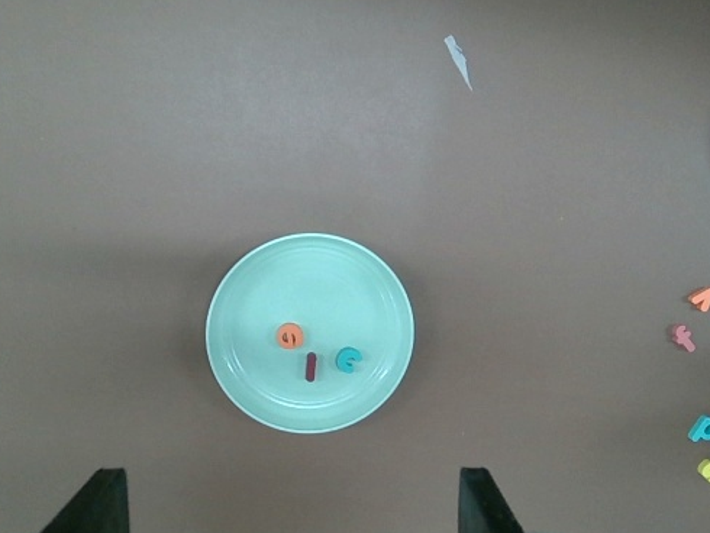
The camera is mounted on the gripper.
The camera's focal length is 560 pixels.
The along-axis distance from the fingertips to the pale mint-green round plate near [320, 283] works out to 386 mm.
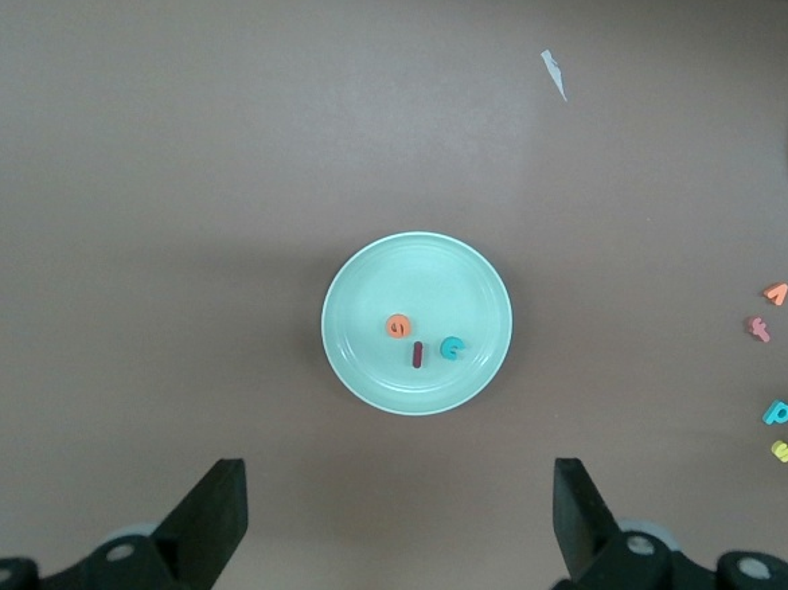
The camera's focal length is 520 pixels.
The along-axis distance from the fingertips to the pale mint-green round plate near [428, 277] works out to 393 mm.
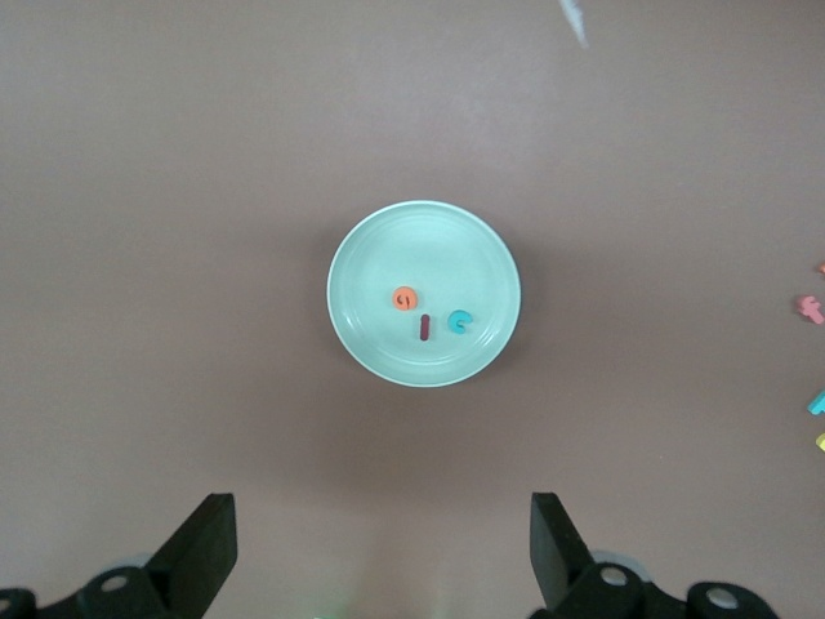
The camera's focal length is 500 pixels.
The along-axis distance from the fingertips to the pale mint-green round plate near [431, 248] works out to 363 mm.
